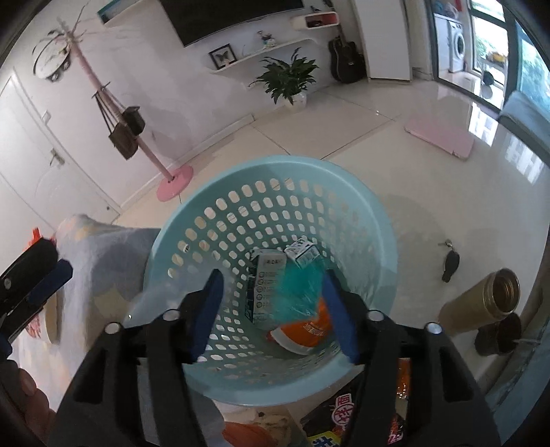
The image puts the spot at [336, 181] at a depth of 21.0 cm.
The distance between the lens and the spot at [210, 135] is 166.1 cm.
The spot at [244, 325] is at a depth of 31.3 cm.
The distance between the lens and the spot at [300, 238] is 34.0 cm.
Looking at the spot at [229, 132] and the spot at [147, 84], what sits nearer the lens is the spot at [147, 84].
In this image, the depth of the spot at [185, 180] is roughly 150.5 cm.
